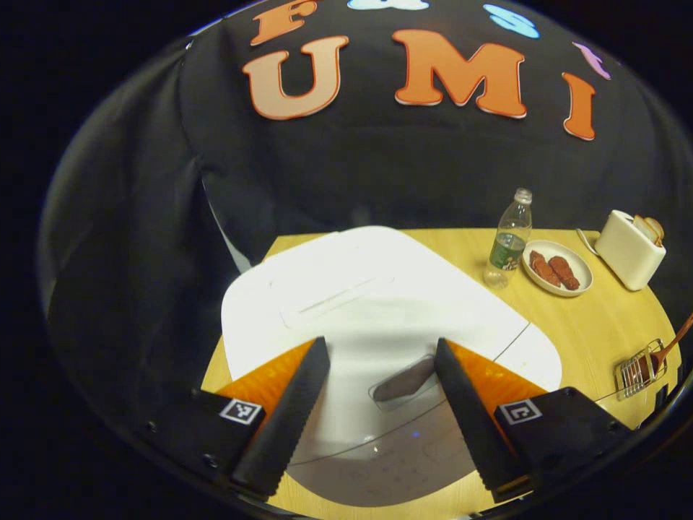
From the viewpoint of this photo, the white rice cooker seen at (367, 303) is 0.204 meters away.
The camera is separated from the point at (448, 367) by 0.117 meters.
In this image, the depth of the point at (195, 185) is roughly 0.656 meters.
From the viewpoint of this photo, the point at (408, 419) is 0.109 meters away.
